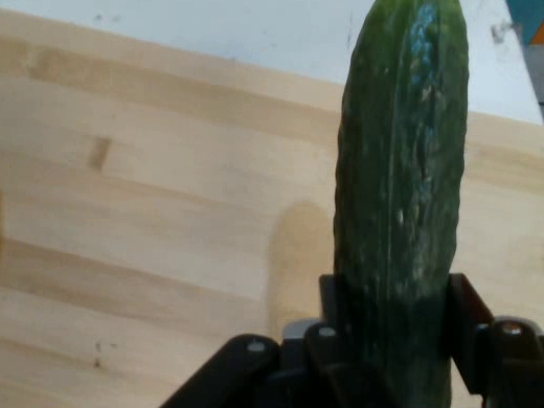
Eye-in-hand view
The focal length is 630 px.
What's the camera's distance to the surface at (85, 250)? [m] 0.341 metres
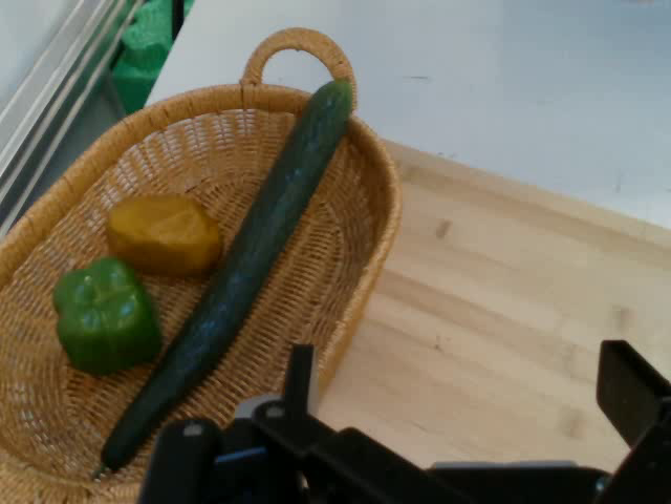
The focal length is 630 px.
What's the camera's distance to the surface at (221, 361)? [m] 0.469 metres
